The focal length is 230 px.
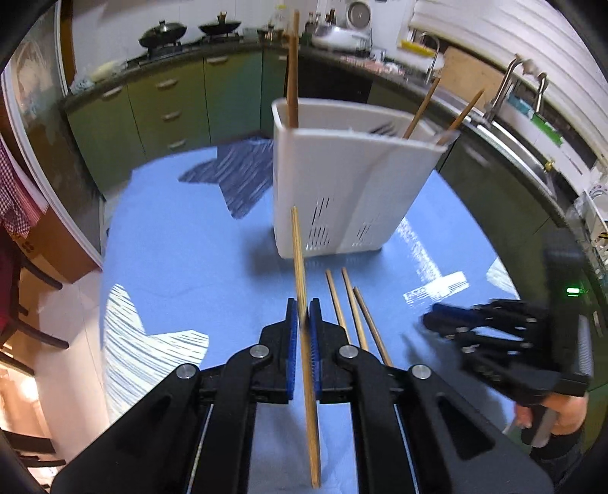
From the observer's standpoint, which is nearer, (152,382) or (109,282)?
(152,382)

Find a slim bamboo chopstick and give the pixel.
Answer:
[302, 274]

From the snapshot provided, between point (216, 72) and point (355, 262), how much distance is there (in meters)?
1.441

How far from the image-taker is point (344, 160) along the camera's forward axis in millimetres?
153

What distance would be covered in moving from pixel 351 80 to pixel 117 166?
142.2 centimetres

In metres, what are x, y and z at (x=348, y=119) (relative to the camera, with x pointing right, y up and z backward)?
(0.041, 0.114, -0.181)

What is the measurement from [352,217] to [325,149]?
85mm

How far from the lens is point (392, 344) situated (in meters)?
0.215

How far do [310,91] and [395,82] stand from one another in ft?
1.677

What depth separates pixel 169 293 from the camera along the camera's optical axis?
22.0cm

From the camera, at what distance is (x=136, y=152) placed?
1.104m

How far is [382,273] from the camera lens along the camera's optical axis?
264 mm

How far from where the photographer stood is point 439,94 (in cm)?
69.9

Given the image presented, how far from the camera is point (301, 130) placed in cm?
13.1

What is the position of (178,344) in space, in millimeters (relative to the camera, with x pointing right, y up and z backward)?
(-120, -93, -191)

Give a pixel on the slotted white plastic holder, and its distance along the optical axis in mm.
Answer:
[342, 190], 180 mm

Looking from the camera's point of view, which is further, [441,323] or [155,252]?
[155,252]

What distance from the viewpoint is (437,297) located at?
25.2 cm

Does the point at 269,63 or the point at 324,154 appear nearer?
the point at 324,154
